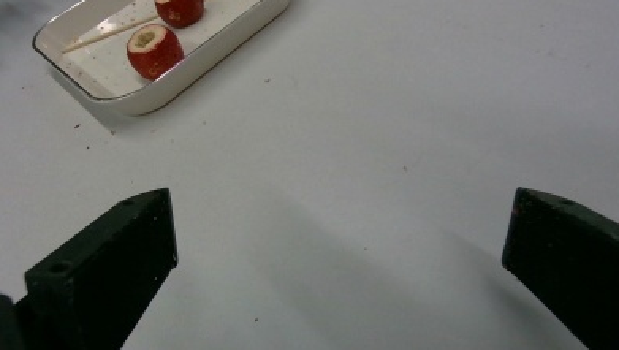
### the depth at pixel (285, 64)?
About 19.0 cm from the camera.

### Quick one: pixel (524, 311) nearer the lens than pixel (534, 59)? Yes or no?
yes

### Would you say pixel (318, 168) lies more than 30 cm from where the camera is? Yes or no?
no

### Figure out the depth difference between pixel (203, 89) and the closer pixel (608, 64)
Depth difference is 4.9 cm.

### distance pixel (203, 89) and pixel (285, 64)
Looks like 4.8 cm.

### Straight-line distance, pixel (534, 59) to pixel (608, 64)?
It comes to 2.7 cm.

